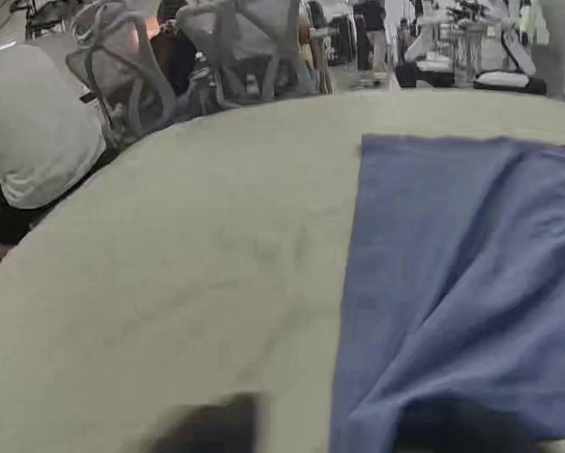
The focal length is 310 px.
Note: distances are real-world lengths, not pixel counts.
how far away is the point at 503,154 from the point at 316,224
As the crow flies, the point at 316,224 to the point at 503,154 is 294 millimetres.
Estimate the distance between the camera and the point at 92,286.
The estimated depth of the point at 92,286 from the camera is 334 millimetres.
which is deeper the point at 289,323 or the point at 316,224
In terms of distance to the camera, between the point at 289,323 and the point at 316,224 the larger belongs to the point at 316,224.
